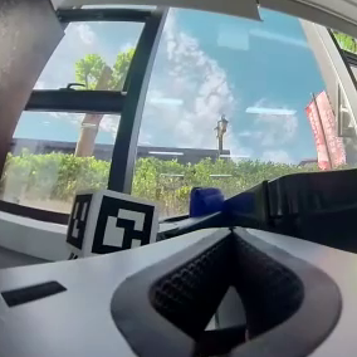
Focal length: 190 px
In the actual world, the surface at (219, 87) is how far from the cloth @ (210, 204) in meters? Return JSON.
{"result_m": 1.074}

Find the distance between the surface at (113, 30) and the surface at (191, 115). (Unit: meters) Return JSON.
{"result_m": 0.919}

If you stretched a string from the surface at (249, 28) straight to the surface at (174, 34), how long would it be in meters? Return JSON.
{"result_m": 0.710}

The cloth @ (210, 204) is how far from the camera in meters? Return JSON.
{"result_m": 0.284}

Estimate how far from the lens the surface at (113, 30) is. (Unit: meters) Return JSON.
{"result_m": 1.166}

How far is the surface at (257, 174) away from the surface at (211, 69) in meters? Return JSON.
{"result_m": 0.777}

